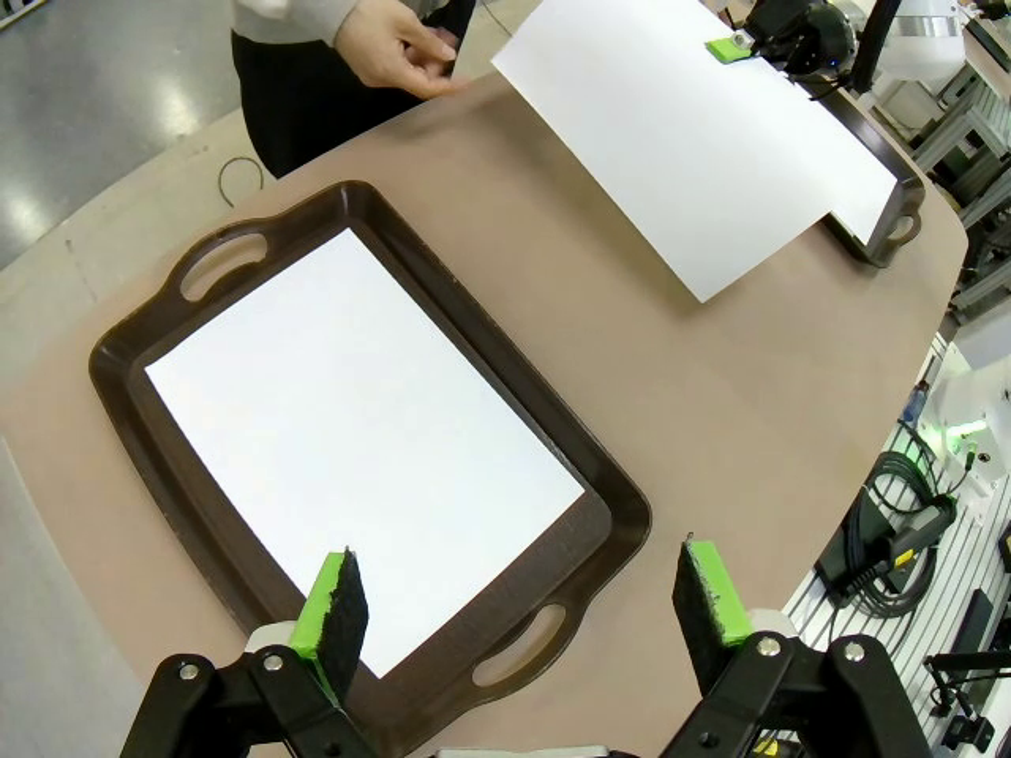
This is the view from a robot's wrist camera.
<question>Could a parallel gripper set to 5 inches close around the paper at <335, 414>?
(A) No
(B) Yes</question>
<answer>(A)</answer>
